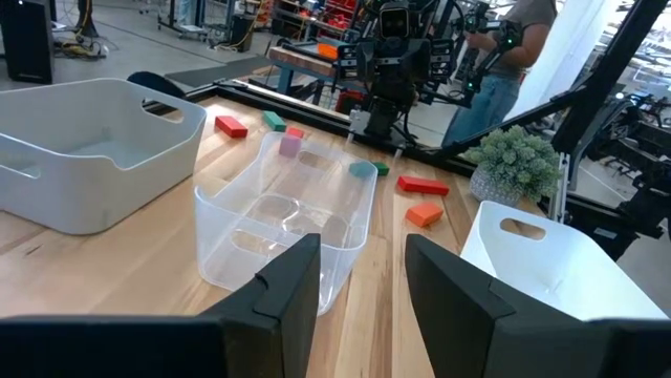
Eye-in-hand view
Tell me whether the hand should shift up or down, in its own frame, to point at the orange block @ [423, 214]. down
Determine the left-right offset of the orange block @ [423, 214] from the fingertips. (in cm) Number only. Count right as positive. 10.9
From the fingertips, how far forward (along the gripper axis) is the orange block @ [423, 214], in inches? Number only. 13.7
